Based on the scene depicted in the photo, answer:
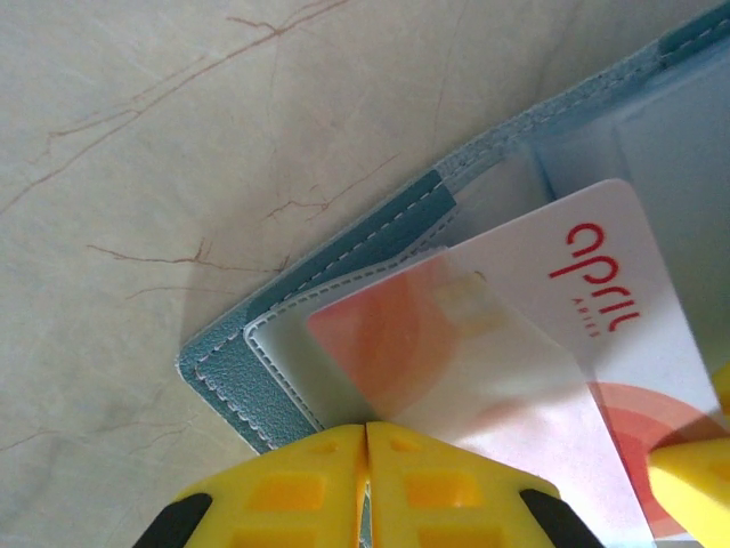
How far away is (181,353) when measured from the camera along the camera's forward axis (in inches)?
3.12

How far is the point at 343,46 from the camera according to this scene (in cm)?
7.6

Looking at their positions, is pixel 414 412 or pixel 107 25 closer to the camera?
pixel 107 25

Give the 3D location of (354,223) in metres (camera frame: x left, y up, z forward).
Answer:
(0.001, 0.010, 0.083)

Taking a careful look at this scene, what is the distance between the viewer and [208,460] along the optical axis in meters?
0.086

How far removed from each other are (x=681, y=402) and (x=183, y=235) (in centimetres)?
9.5

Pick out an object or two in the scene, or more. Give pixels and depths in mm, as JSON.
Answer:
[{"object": "red credit card", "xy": [570, 296], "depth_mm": 76}, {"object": "card holder", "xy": [228, 377], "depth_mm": 82}]

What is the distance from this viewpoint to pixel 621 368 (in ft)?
0.270

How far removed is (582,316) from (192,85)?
7.6cm

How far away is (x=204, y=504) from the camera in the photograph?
2.39 inches

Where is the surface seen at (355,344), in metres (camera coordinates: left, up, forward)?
(0.001, -0.013, 0.084)

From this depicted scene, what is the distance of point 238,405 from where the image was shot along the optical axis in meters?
0.085

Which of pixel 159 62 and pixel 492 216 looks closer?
pixel 159 62

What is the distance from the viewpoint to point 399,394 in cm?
8.8

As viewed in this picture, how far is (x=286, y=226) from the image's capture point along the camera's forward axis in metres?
0.080

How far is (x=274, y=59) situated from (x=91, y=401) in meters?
0.065
